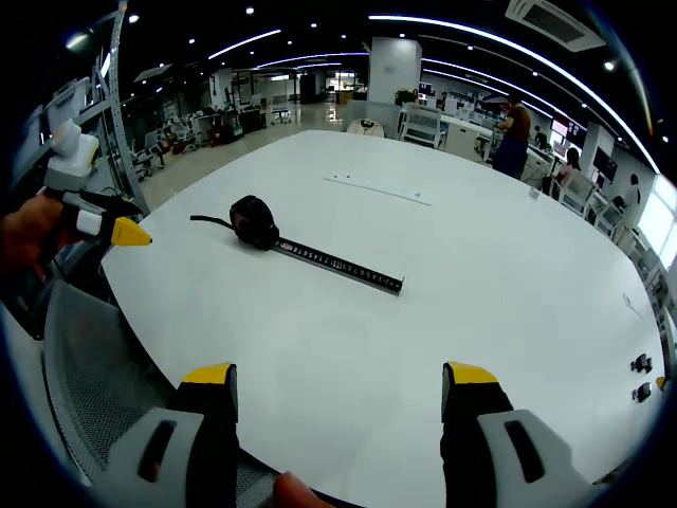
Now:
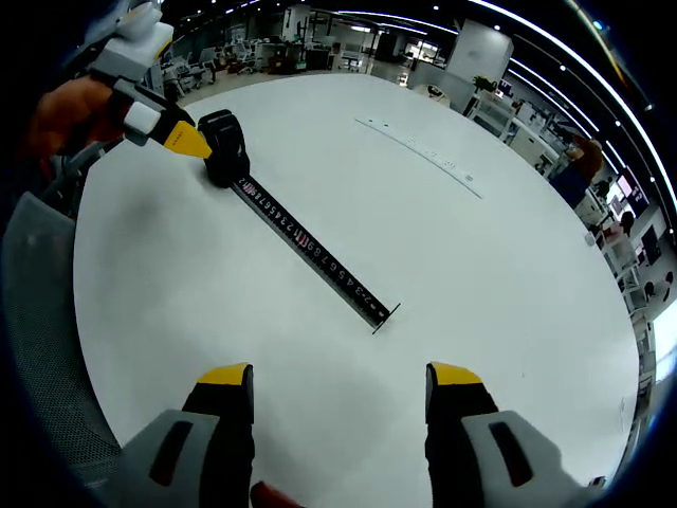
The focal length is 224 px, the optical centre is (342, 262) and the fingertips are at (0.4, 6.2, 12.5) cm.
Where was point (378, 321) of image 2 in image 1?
[396, 290]
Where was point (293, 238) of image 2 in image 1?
[331, 266]
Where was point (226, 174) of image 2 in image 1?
[266, 240]
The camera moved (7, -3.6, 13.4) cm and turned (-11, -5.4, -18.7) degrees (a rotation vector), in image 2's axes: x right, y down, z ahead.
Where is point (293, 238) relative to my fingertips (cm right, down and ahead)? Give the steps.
In image 1: (331, 266)
Lens distortion: small
With the camera's turn undone = (331, 266) rotated by (11, 5.4, 18.7) degrees = (358, 223)
Parallax in x = 358 - 293 = 65 px
Pixels from centre = 358 - 342 = 16 px
Depth = (focal length * move right - pixels from centre * move ahead) / parallax = (224 * 7 - 16 * 13.4) / 65 = (1568 - 214.4) / 65 = 1353.6 / 65 = 20.8 cm
Right of the camera = (x - centre x) * depth / focal length = (293 - 342) * 20.8 / 224 = -4.5 cm
Down from the camera = (y - centre y) * depth / focal length = (238 - 262) * 20.8 / 224 = -2.2 cm
Offset = (right, down, depth) - fingertips = (-4.5, -2.2, 20.8) - (0.4, 6.2, 12.5) = (-4.9, -8.4, 8.3) cm
Between the fingers? no
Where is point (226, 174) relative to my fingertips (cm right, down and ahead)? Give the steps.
In image 1: (266, 240)
Lens distortion: too large to triangulate
Depth ~ 22.3 cm
Right of the camera ~ -13.5 cm
Down from the camera ~ -10.3 cm
Offset = (right, down, depth) - fingertips = (-13.5, -10.3, 22.3) - (0.4, 6.2, 12.5) = (-13.9, -16.5, 9.8) cm
Between the fingers? no
